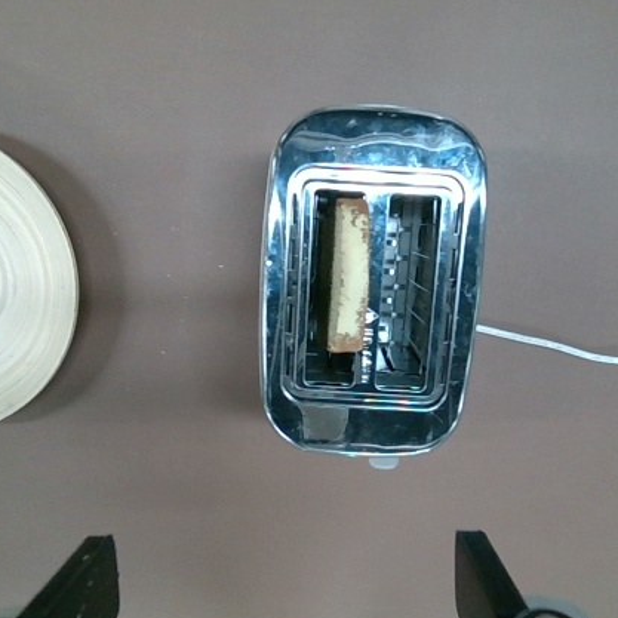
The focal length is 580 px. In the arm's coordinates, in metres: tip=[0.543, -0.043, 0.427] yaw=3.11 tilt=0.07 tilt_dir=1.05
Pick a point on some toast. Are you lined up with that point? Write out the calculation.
Toast: pixel (347, 273)
Where the gripper would land: (319, 350)
Gap right in the picture ≈ 0.021 m
Gap up in the picture ≈ 0.061 m
Picture right, in the arm's axes = (cos(yaw), sin(yaw)) = (cos(3.11), sin(3.11)) = (-1.000, 0.032)
Picture up, in the arm's axes = (-sin(yaw), cos(yaw)) = (-0.032, -1.000)
Move = gap right · picture right + gap up · picture up = 0.021 · (-1.000, 0.032) + 0.061 · (-0.032, -1.000) = (-0.023, -0.060) m
Target = tip + move = (0.543, -0.043) + (-0.023, -0.060) = (0.520, -0.103) m
Distance to move = √((-0.023)² + (-0.060)²) = 0.064 m
Lined up (within 0.02 m)? 0.064 ≥ 0.02, so no
